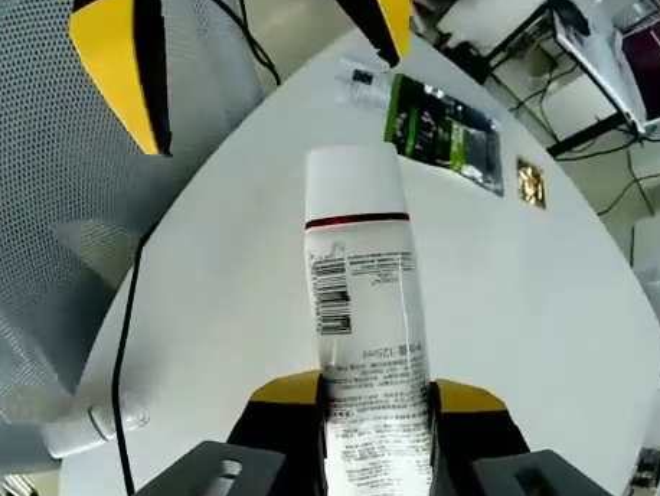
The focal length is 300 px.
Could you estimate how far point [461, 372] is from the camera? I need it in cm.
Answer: Point [461, 372] lies at roughly 26 centimetres from the camera.
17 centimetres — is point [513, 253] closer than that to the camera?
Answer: Nope.
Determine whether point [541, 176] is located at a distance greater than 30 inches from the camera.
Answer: Nope.
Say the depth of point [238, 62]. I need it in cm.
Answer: Seen from the camera, point [238, 62] lies at a depth of 21 centimetres.
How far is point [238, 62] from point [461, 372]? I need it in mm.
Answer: From point [238, 62] to point [461, 372] it is 346 millimetres.
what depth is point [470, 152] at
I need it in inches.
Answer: Point [470, 152] lies at roughly 12 inches from the camera.
